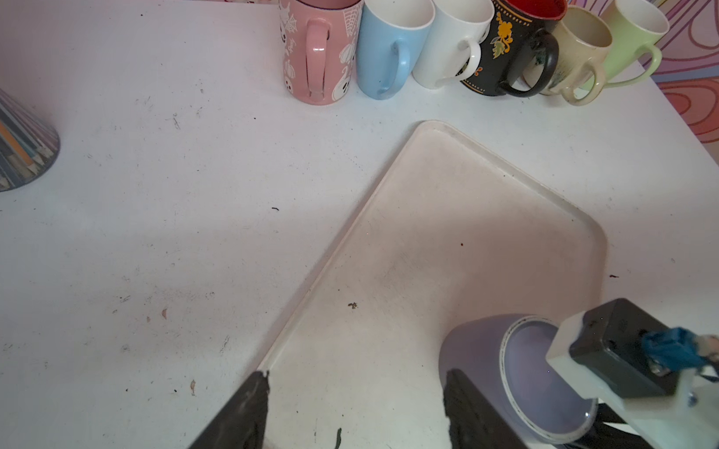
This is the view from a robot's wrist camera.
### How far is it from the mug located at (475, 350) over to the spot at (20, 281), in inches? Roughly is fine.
That's roughly 15 in.

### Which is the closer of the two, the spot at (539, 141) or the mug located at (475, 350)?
The mug located at (475, 350) is nearer the lens.

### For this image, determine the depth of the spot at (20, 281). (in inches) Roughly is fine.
It's 10 in away.

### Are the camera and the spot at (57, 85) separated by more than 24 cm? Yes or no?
Yes

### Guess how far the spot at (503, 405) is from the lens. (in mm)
It's about 202 mm away.

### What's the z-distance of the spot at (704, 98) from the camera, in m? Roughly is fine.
Maybe 0.53 m.

